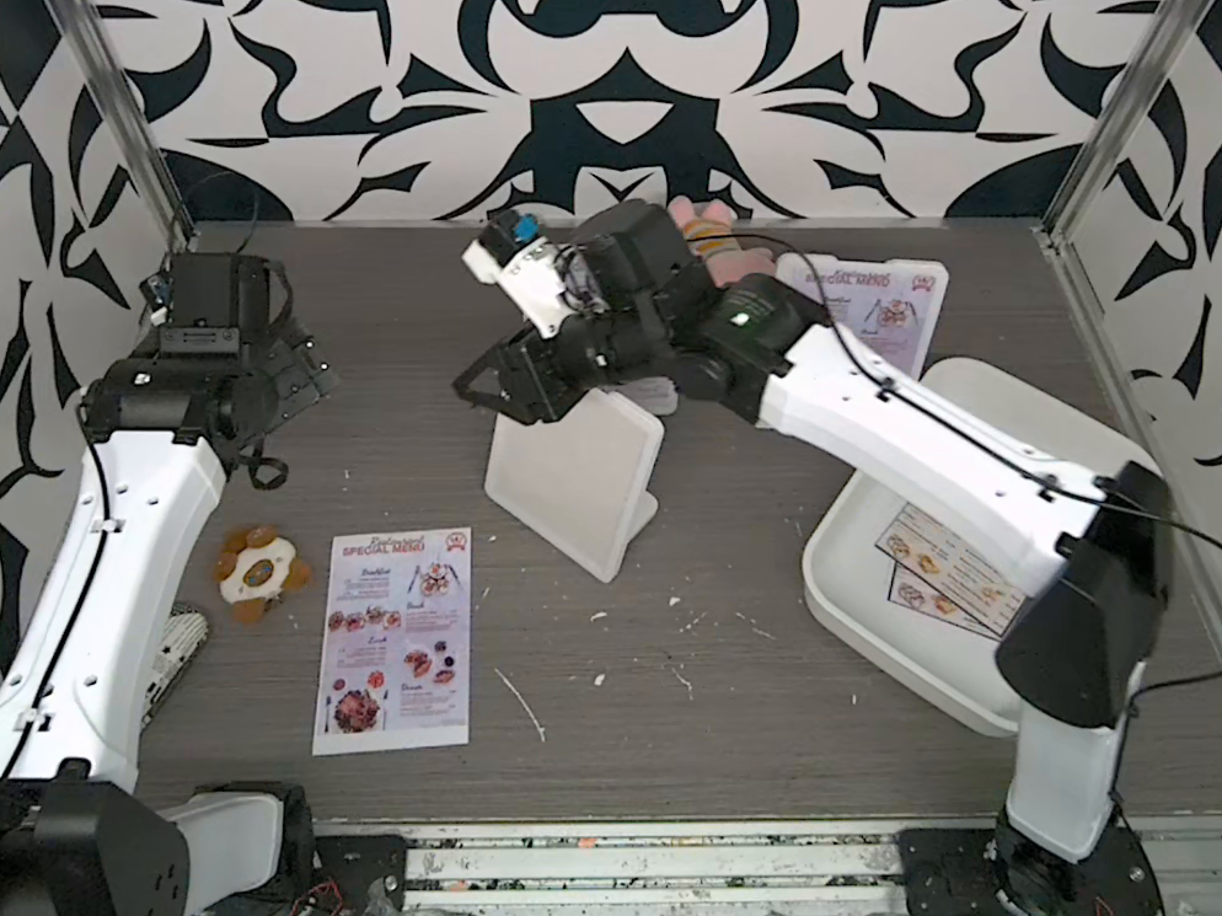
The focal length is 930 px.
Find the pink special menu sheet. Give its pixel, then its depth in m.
(394, 671), 0.868 m
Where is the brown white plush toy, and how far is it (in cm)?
(257, 566), 89.8 cm
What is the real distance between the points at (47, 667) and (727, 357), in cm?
37.9
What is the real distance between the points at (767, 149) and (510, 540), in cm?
59.2
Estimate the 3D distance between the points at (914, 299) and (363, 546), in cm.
60.6
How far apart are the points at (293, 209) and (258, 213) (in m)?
0.045
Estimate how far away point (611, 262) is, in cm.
59.7
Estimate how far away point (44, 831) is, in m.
0.380
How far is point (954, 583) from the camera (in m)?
0.917
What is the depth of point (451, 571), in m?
0.928
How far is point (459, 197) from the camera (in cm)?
123.5
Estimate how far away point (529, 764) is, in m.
0.819
